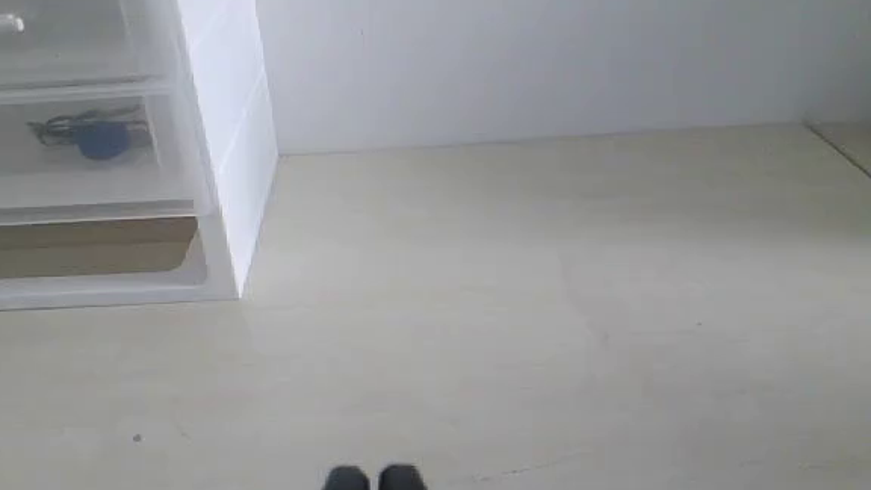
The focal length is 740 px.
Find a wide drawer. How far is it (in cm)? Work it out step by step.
Pixel: (103, 153)
Edge pixels: (48, 103), (54, 209)
Size in the image = √((54 - 48)² + (209 - 103)²) = 106 px
Physical size ≈ 6.5 cm
Distance from the camera = focal length × physical size / size in the image = 740 × 6.5 / 106 = 45.4 cm
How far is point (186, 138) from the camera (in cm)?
42.3
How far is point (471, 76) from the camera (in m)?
0.63
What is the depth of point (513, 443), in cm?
36.0
